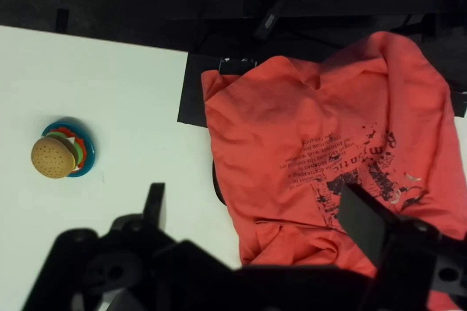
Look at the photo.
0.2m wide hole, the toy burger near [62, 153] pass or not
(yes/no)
yes
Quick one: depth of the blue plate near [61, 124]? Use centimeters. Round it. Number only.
53
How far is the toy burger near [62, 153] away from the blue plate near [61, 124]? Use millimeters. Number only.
69
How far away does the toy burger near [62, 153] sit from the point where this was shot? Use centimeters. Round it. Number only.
49
